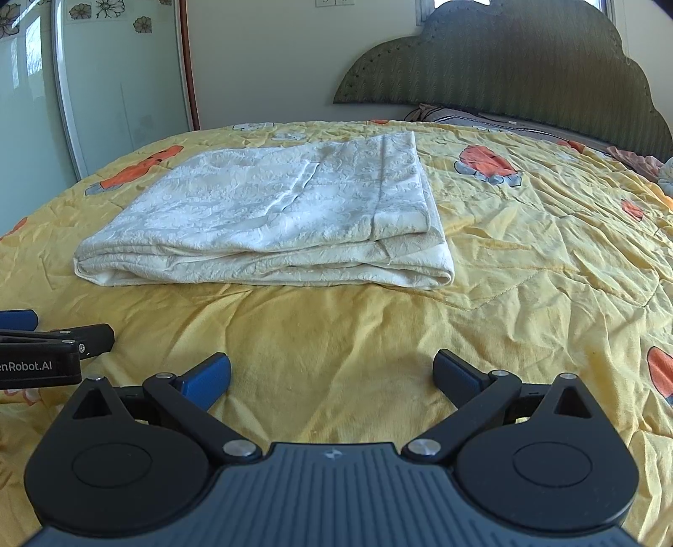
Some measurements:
closest to cam between the surface at (145, 264) and the surface at (266, 77)? Tell me briefly.
Answer:
It's the surface at (145, 264).
Find the distance between the surface at (539, 93) and the camera. Measure in centimeters. Tell me briefly.
Answer:
104cm, roughly.
Between the surface at (576, 254) and the surface at (225, 328), what's closest to the camera? Tell me briefly.
Answer:
Should be the surface at (225, 328).
